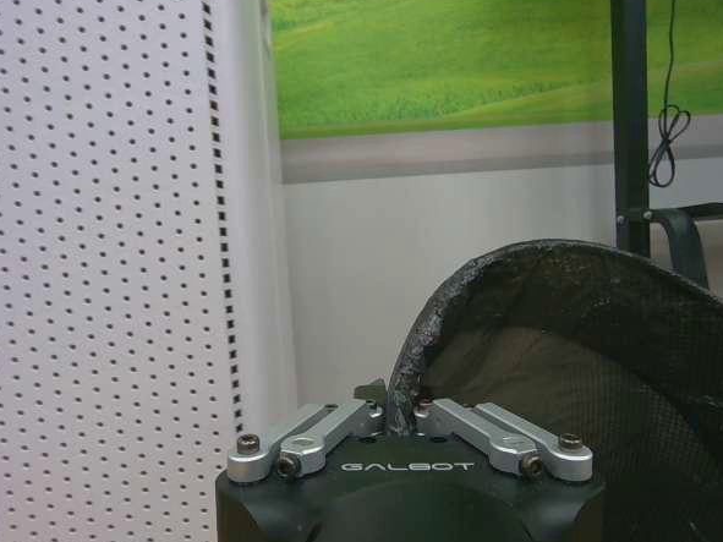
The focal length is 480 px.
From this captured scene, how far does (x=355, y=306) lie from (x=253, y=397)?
523 millimetres

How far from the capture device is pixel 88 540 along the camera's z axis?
1.428ft

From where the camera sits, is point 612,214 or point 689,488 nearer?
point 689,488

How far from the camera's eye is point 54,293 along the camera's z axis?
42.3 cm

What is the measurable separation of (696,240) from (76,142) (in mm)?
804

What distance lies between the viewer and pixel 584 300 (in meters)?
0.27

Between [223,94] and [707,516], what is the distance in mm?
462

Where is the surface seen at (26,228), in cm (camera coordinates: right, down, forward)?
(-29.2, -3.7, 42.0)

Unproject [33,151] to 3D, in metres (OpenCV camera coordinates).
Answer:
(-0.283, -0.103, 0.418)

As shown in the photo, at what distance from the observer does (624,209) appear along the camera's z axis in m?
0.84

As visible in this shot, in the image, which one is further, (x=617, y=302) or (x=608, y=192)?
(x=608, y=192)

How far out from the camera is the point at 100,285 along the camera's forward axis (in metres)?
0.42

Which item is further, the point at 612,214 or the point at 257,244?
the point at 612,214

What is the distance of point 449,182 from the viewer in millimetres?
957

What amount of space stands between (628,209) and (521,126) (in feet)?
0.86

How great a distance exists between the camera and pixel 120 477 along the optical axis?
43.3 centimetres

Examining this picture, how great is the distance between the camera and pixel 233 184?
0.44 meters

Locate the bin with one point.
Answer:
(549,339)
